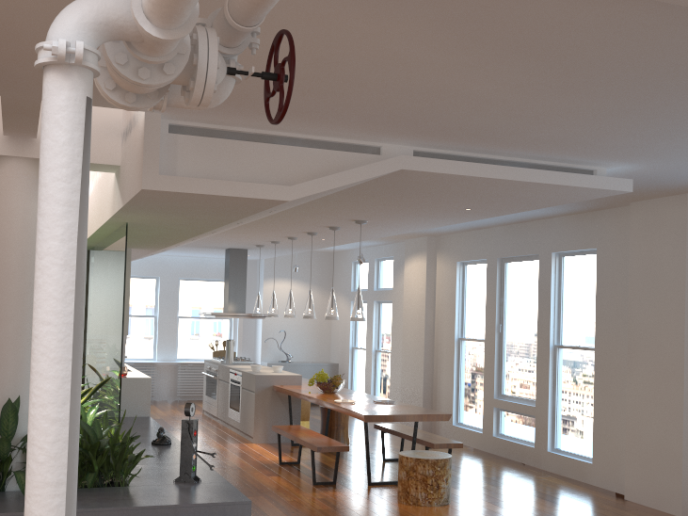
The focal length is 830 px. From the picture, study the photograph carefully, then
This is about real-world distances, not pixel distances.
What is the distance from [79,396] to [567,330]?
7691mm

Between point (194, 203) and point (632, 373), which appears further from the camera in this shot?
point (632, 373)

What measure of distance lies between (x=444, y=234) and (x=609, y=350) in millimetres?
3586

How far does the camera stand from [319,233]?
9617 millimetres

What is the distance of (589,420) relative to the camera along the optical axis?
27.6ft

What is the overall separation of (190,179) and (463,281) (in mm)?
6670

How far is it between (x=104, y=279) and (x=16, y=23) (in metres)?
4.91

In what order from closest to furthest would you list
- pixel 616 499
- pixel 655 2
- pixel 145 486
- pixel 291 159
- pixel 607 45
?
1. pixel 655 2
2. pixel 607 45
3. pixel 291 159
4. pixel 145 486
5. pixel 616 499

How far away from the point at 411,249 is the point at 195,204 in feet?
22.6

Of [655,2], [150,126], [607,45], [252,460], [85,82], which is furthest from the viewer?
[252,460]

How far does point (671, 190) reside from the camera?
7004mm

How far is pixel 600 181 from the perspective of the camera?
19.3ft

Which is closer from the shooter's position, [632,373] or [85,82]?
[85,82]

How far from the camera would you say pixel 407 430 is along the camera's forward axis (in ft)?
28.9

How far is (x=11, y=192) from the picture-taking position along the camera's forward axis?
5504 mm

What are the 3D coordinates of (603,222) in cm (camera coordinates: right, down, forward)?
(255, -34, 828)

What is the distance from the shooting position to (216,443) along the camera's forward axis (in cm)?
997

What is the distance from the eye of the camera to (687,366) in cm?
703

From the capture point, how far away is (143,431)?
820cm

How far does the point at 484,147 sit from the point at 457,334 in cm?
574

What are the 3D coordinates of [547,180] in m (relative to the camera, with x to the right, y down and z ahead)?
(1.38, -0.52, 5.71)

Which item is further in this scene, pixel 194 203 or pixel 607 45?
pixel 194 203

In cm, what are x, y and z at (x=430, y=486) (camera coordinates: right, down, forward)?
(73, 193, 700)
